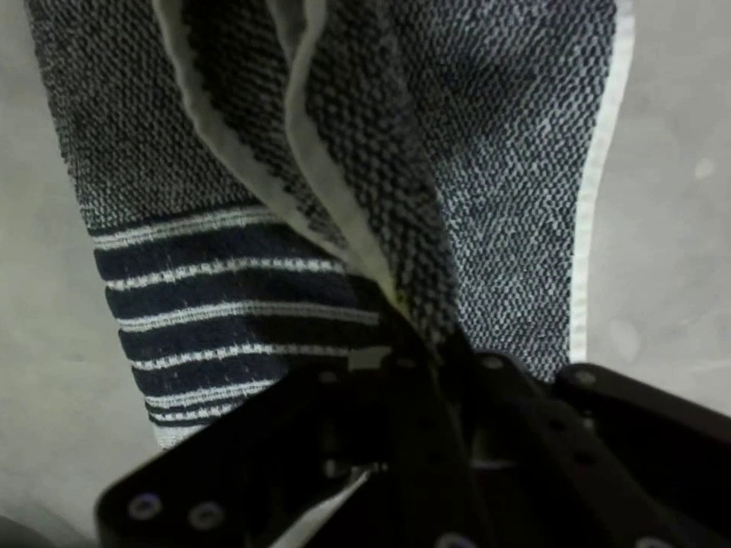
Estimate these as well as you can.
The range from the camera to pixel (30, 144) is 25 cm.
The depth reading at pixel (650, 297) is 28 cm.
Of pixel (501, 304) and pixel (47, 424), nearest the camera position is pixel (501, 304).
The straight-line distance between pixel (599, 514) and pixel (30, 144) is 27 cm.
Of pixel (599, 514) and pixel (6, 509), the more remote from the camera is pixel (6, 509).
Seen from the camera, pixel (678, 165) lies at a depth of 25 cm.
